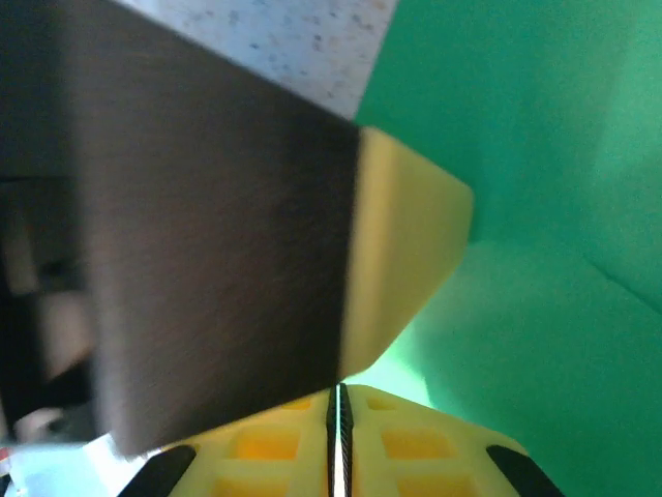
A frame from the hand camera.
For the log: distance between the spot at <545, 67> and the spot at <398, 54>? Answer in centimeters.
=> 3.2 cm
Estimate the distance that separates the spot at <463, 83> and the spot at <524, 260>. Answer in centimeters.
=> 3.8 cm
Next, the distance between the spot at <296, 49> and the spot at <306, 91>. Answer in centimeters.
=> 1.2 cm
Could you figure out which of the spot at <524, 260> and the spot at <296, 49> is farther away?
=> The spot at <296, 49>
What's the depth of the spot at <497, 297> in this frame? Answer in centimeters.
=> 8.8 cm
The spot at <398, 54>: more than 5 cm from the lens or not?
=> Yep
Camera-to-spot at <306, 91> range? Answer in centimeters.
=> 11.0 cm
